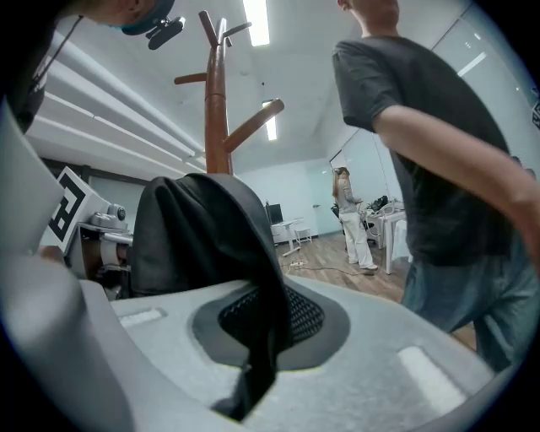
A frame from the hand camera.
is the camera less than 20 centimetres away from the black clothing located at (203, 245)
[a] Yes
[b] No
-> a
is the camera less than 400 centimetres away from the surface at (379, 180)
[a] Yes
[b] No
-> a
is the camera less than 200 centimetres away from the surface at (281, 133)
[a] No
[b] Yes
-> a
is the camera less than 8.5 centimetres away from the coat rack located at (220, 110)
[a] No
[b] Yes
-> a
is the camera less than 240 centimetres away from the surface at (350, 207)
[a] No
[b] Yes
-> b
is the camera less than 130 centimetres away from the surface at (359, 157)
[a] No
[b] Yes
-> a
